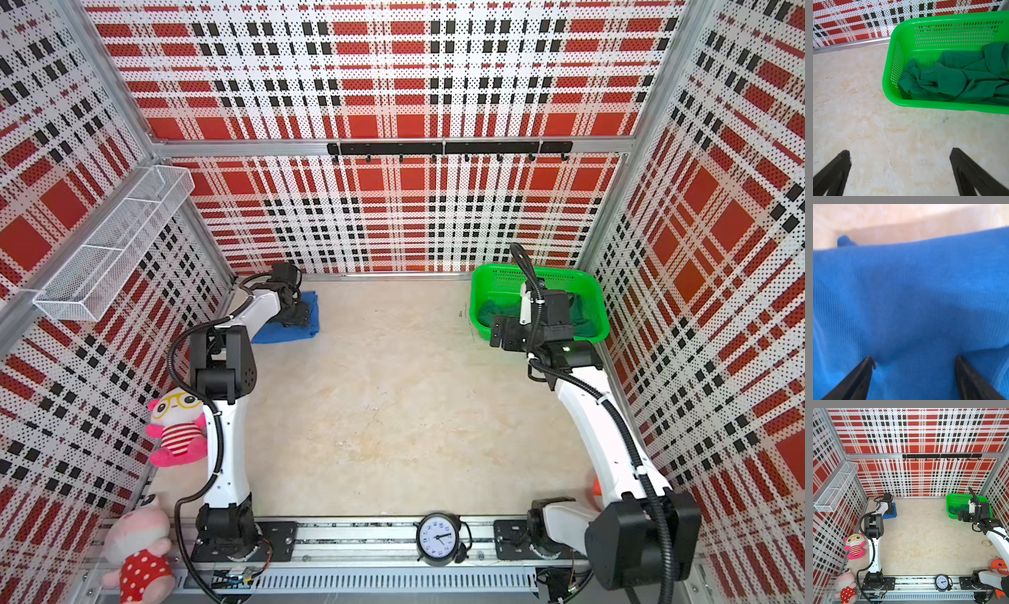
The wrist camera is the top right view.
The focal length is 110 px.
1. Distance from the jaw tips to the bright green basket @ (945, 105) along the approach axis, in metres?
0.135 metres
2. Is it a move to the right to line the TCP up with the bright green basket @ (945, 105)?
yes
